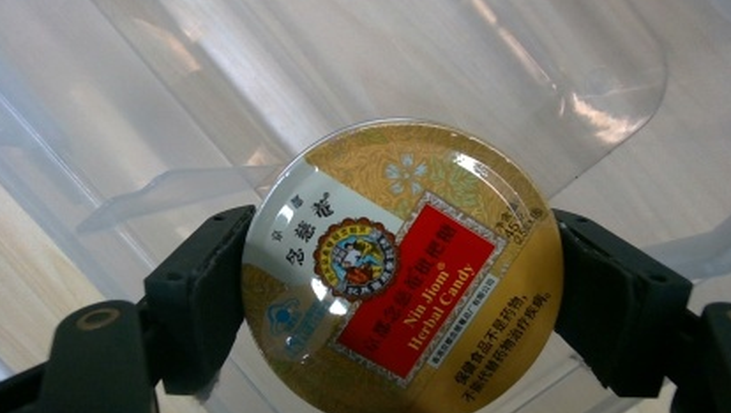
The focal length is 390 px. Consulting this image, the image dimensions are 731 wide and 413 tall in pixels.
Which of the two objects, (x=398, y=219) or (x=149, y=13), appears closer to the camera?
(x=398, y=219)

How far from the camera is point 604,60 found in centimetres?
16.5

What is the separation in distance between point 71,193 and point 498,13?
8.54 inches

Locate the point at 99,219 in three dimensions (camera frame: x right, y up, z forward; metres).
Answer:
(-0.131, -0.007, 0.187)

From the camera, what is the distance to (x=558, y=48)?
0.165 metres

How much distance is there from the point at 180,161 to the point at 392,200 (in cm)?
14.7

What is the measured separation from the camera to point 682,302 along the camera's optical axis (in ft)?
0.202

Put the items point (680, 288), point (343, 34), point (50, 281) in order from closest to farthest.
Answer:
point (680, 288)
point (343, 34)
point (50, 281)

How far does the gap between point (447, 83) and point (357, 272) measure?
125 mm

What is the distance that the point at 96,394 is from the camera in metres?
0.045

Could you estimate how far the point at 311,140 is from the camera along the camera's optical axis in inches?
6.92

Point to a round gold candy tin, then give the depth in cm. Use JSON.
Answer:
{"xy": [398, 277], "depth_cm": 7.0}

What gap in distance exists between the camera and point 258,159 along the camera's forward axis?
0.178m

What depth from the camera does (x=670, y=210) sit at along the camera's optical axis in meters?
0.171

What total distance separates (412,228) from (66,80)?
19.7 centimetres

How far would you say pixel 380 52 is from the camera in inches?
6.66

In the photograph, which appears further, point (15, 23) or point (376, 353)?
point (15, 23)

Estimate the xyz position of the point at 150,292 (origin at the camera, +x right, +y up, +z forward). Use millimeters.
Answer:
(-34, -14, 61)
